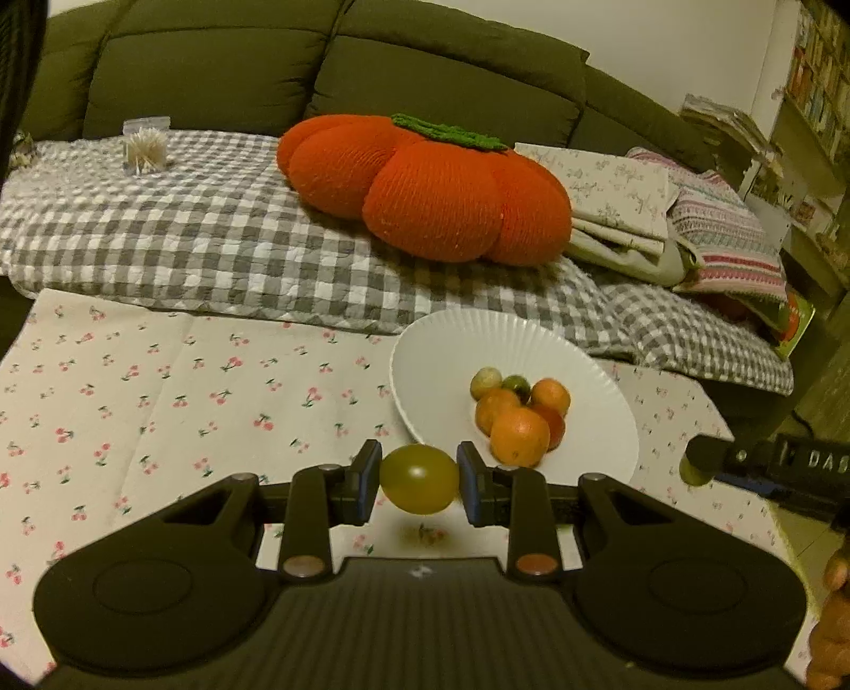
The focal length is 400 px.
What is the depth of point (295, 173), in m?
0.35
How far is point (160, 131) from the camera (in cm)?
38.8
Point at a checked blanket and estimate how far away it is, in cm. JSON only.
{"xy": [186, 239], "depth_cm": 31.2}
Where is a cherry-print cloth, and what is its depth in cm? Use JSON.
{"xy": [160, 404], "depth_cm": 24.2}
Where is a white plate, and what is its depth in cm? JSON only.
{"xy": [425, 366], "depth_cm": 31.1}
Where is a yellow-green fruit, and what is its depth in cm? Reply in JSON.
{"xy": [418, 479], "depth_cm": 14.4}
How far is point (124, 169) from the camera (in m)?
0.38
